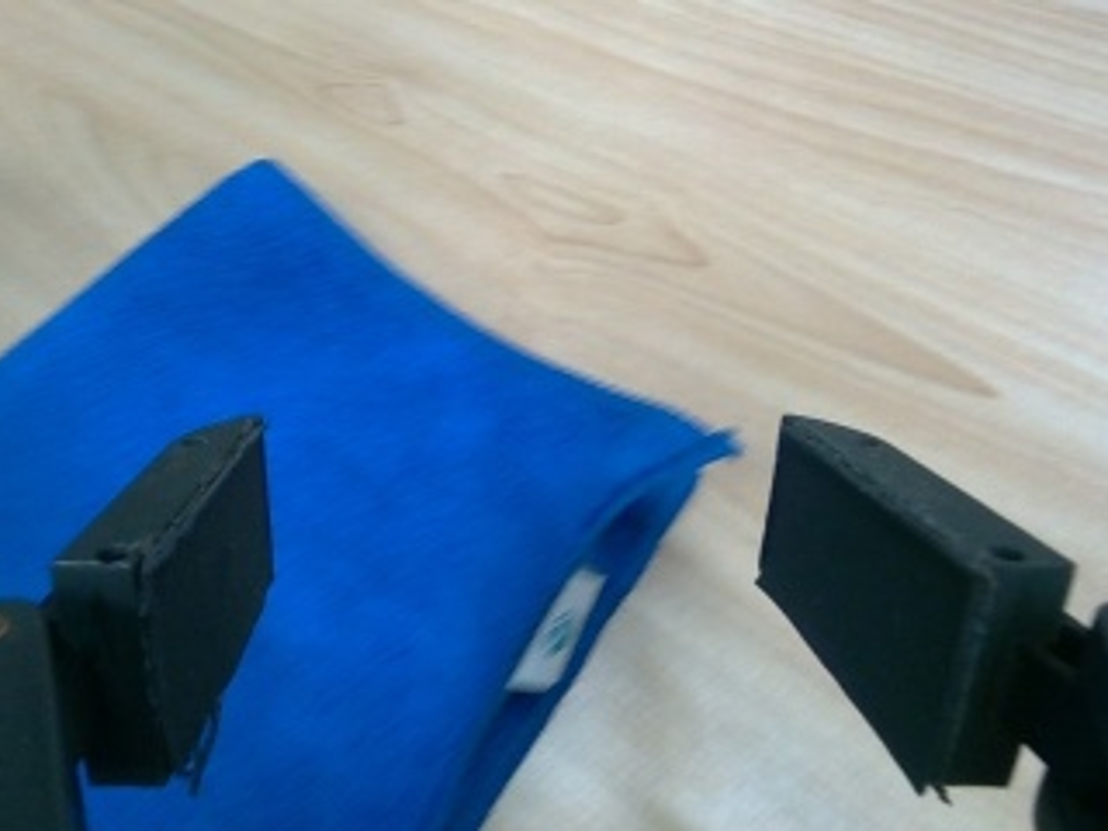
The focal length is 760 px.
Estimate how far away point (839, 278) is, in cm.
19.1
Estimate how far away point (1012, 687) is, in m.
0.066
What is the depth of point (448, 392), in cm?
17.2
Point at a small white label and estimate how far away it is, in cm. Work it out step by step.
Pixel: (559, 635)
Endpoints: (527, 692), (598, 569)
Size in pixels = √((598 − 527)² + (692 − 569)²) = 142 px
Actual size ≈ 2.7 cm
Depth = focal length × actual size / size in pixels = 760 × 2.7 / 142 = 14.5 cm
